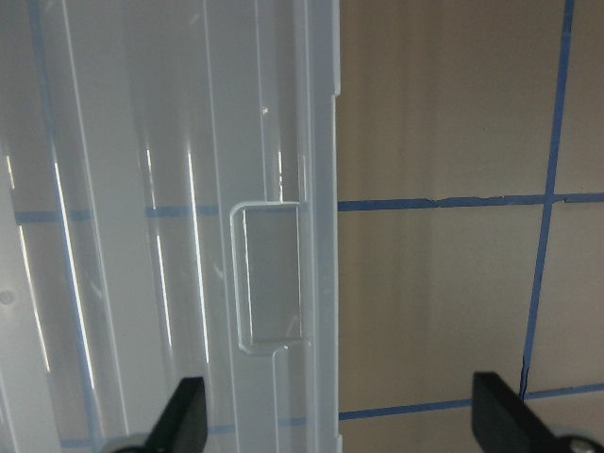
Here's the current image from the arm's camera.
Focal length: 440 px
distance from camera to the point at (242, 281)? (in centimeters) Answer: 43.1 cm
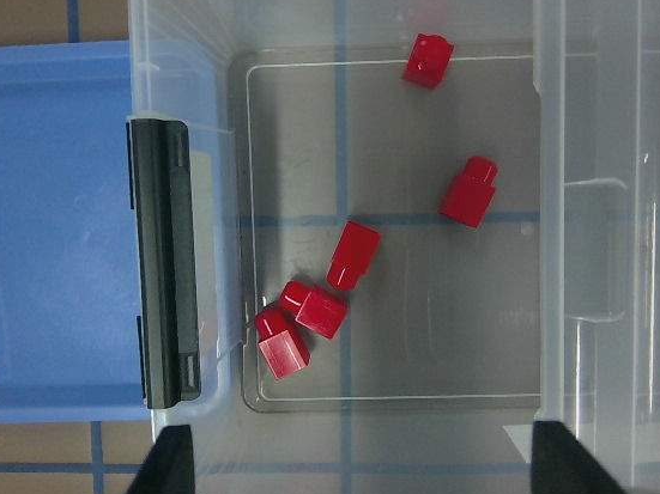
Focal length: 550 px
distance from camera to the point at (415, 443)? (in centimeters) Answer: 51.9 cm
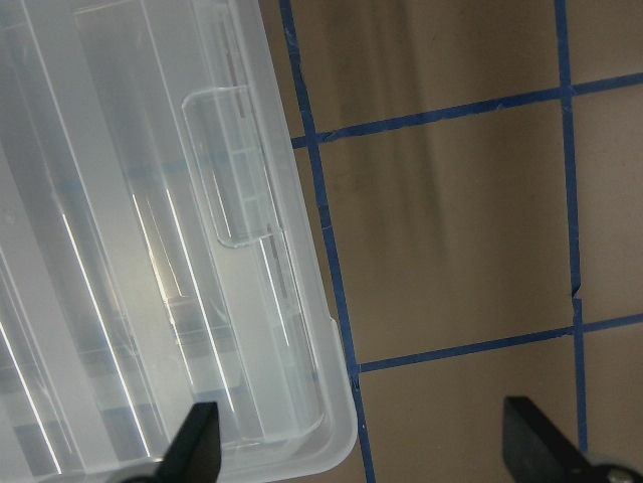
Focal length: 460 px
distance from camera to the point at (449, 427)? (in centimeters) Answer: 51.0 cm
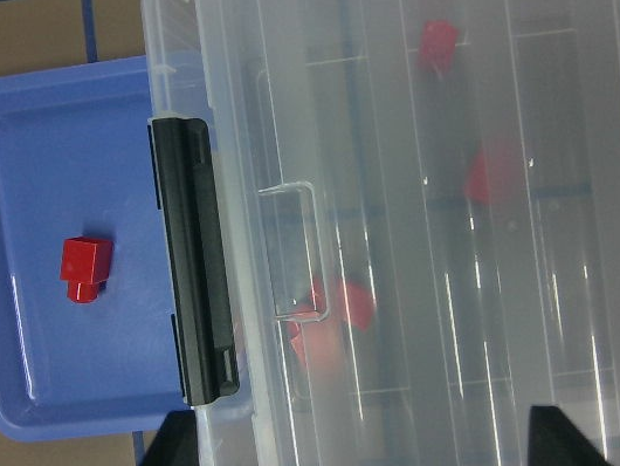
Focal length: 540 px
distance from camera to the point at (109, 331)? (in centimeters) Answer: 51.9 cm
